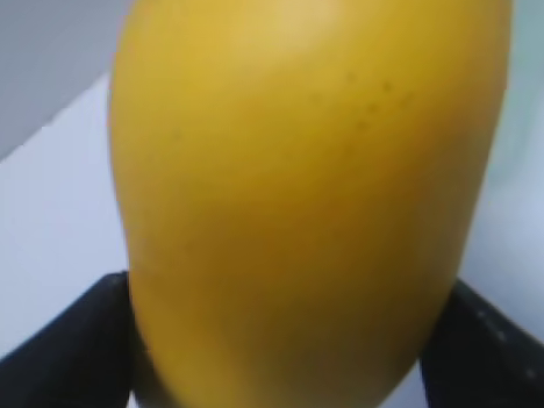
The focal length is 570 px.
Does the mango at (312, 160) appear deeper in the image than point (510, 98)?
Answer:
no
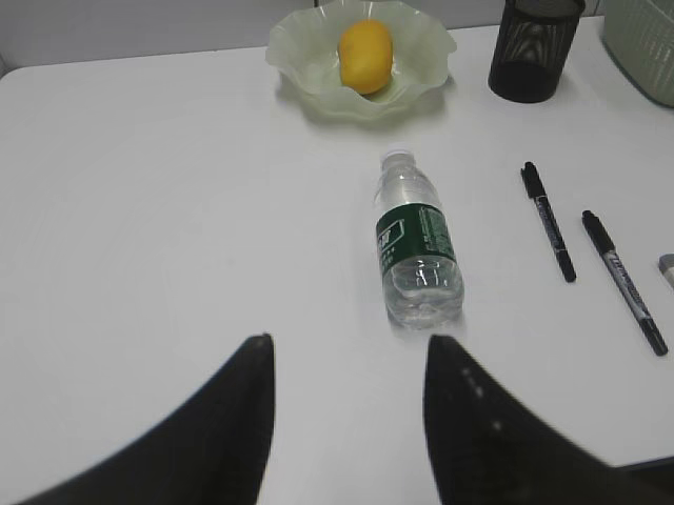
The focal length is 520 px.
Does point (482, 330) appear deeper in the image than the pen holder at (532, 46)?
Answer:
no
